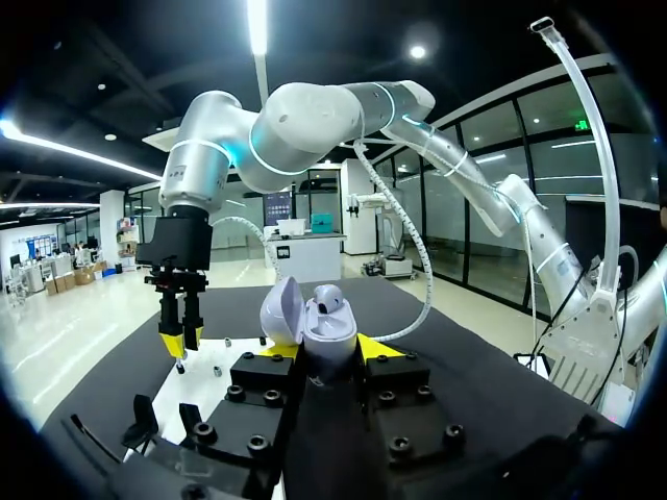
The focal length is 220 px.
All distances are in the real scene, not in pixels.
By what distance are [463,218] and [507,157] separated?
1.065 m

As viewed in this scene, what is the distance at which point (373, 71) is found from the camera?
197.5cm

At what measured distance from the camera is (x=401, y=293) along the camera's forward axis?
0.576 m

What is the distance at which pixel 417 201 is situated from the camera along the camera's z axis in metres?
3.669

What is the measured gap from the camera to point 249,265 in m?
4.243

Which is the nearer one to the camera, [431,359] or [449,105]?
[431,359]

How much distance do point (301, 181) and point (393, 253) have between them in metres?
2.835

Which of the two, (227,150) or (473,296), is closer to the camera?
(227,150)

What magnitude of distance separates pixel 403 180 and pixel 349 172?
132.9 cm

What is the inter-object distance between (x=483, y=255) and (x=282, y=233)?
2.567 m

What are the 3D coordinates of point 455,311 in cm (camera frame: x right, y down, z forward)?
(113.6, 55.4, 183.0)

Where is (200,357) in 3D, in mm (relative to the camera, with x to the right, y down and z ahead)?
(-208, 159, 261)

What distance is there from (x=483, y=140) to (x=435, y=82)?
0.967 metres

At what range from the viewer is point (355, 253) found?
4.700 metres

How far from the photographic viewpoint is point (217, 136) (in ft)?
0.745

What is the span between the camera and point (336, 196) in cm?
504.6

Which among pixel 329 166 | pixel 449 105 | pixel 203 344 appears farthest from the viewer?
pixel 329 166

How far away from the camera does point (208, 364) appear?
0.816 ft

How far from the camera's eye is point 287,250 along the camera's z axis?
7.974 ft

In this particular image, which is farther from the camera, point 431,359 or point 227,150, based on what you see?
point 431,359

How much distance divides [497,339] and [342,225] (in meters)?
4.197

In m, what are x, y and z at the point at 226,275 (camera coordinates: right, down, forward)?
(-1.877, 0.366, 3.400)

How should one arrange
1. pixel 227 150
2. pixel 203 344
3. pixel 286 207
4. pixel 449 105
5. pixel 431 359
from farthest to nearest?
pixel 286 207 → pixel 449 105 → pixel 203 344 → pixel 431 359 → pixel 227 150
